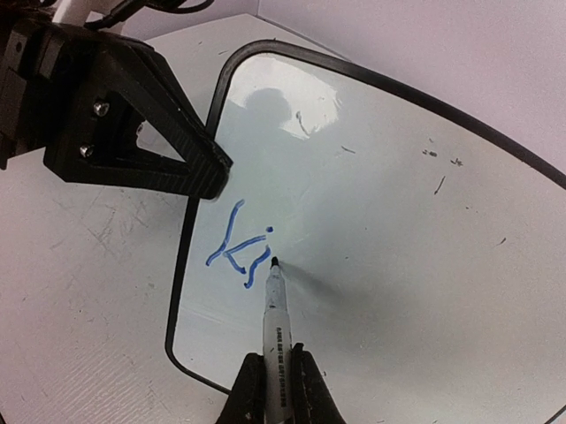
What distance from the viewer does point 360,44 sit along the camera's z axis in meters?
0.543

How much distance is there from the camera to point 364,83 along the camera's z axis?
10.2 centimetres

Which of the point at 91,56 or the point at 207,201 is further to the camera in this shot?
the point at 207,201

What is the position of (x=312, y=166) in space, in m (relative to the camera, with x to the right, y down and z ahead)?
(0.014, -0.019, 0.118)

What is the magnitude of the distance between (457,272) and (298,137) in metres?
0.092

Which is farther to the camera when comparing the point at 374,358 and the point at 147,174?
the point at 374,358

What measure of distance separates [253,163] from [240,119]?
0.062 feet

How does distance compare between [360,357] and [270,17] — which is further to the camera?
[270,17]

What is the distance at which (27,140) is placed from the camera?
9.7cm

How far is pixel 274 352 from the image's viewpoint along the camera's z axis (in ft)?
0.283

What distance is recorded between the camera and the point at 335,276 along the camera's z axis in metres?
0.133

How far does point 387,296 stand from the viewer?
13.1 cm

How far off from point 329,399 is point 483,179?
99 millimetres

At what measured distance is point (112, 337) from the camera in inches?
8.42

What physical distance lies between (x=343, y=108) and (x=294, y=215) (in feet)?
0.158

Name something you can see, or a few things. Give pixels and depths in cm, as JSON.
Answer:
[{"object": "marker", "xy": [275, 308], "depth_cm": 10.5}]

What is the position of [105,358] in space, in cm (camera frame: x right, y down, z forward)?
(-13.9, 11.7, 20.3)

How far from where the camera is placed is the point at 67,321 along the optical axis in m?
0.212
